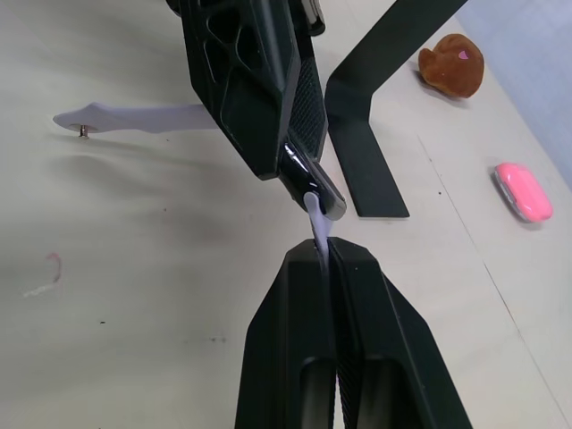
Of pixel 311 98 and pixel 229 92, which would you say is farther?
pixel 311 98

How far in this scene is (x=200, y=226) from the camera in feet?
0.570

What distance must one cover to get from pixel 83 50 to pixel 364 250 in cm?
18.9

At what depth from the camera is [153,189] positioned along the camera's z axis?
0.556 ft

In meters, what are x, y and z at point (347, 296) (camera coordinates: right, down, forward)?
(0.012, 0.016, 0.068)

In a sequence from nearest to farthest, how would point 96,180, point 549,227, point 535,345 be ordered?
point 96,180, point 535,345, point 549,227

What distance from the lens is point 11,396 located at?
0.109m

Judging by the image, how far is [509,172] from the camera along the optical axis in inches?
16.04

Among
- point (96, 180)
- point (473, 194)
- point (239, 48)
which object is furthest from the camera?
point (473, 194)

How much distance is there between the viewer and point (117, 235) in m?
0.150

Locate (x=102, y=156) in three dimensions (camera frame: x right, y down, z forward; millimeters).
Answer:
(-87, -26, 163)

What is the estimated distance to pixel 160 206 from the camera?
0.167 m

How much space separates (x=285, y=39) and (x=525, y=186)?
0.436 metres

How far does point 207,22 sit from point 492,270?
0.324 meters

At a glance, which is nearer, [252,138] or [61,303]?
[252,138]

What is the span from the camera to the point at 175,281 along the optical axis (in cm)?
15.4

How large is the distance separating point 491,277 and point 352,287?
29.2cm

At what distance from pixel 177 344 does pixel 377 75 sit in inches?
9.36

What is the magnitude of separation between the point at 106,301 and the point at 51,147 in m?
0.074

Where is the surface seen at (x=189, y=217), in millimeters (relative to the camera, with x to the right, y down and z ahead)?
(-48, 2, 173)

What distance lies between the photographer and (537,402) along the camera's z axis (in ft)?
0.828

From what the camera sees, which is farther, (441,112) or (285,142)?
(441,112)

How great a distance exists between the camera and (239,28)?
3.12 inches
